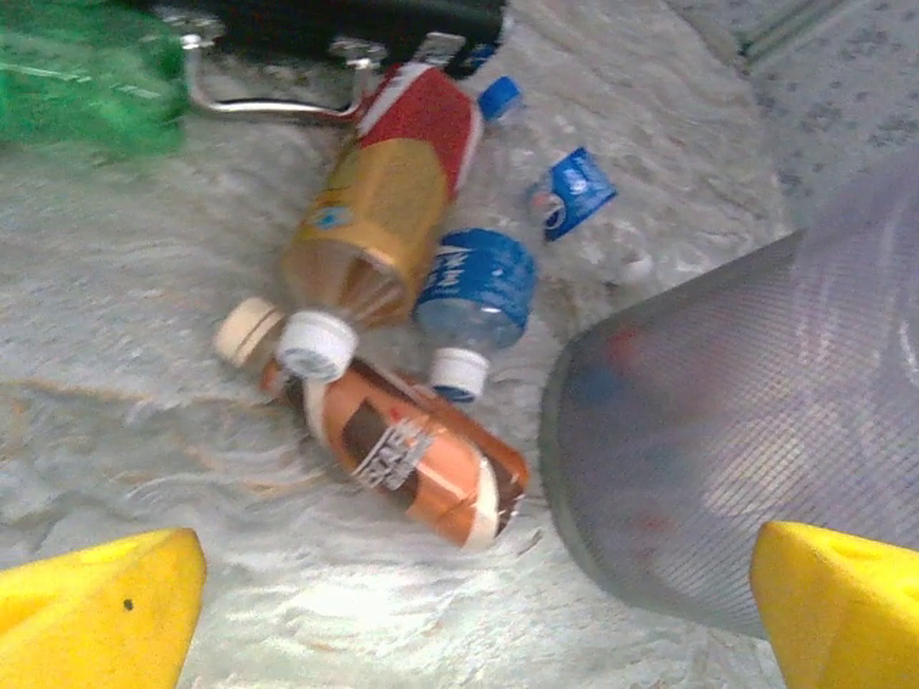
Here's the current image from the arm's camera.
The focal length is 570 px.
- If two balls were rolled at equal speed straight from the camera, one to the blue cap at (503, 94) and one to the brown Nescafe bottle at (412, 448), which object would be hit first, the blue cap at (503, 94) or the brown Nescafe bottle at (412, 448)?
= the brown Nescafe bottle
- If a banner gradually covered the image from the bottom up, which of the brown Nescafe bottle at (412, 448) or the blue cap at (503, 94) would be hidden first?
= the brown Nescafe bottle
